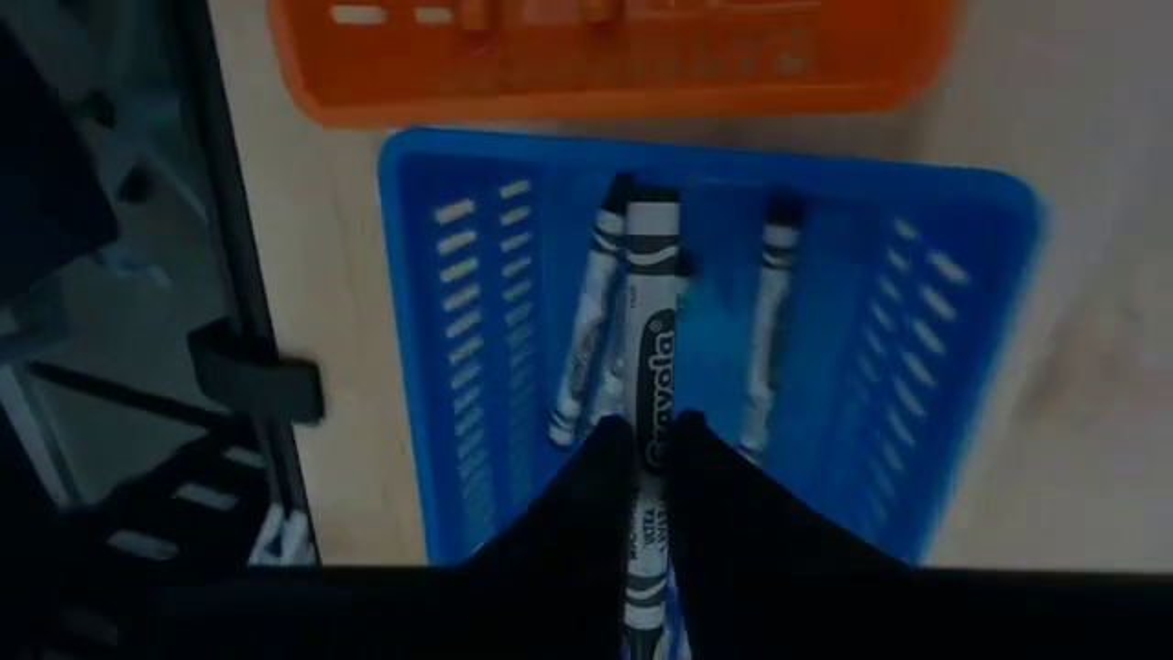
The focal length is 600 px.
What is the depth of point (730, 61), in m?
0.109
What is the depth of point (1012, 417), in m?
0.156
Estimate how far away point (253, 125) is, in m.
0.187
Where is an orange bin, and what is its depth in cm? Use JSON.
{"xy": [393, 63], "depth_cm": 12.3}
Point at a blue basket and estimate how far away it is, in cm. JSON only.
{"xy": [922, 231], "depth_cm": 12.1}
